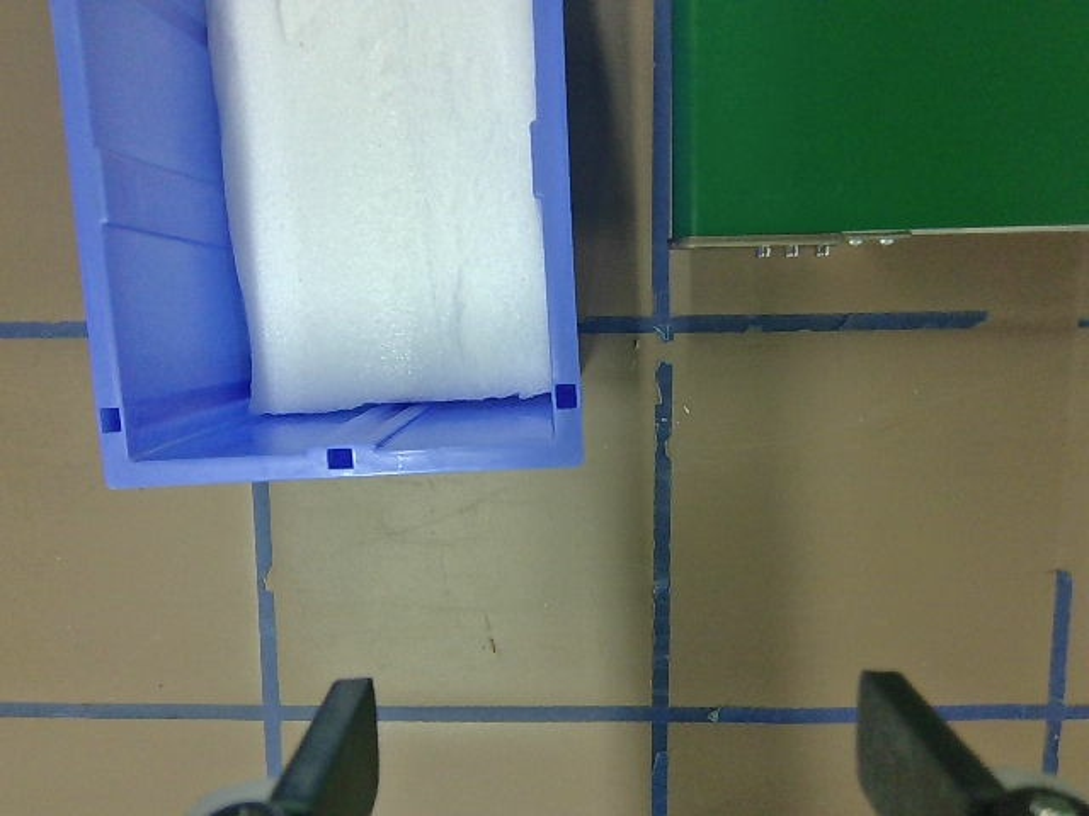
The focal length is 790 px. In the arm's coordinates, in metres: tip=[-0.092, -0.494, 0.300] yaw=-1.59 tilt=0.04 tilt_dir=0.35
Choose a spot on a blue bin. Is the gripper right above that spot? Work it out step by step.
Blue bin: at (157, 259)
Spot straight below the gripper: (582, 468)
Offset right in the image ≈ -0.189 m
Offset up in the image ≈ 0.115 m
Image right, in the arm's axes = (cos(yaw), sin(yaw)) = (cos(-1.59), sin(-1.59)) = (-0.019, -1.000)
Image up, in the arm's axes = (-sin(yaw), cos(yaw)) = (1.000, -0.019)
Move = offset right × image right + offset up × image up = -0.189 × (-0.019, -1.000) + 0.115 × (1.000, -0.019) = (0.119, 0.187) m
Target = tip + move = (-0.092, -0.494) + (0.119, 0.187) = (0.027, -0.307) m
Length of the move = √(0.119² + 0.187²) = 0.222 m
Lined up (within 0.02 m)? 0.222 ≥ 0.02, so no
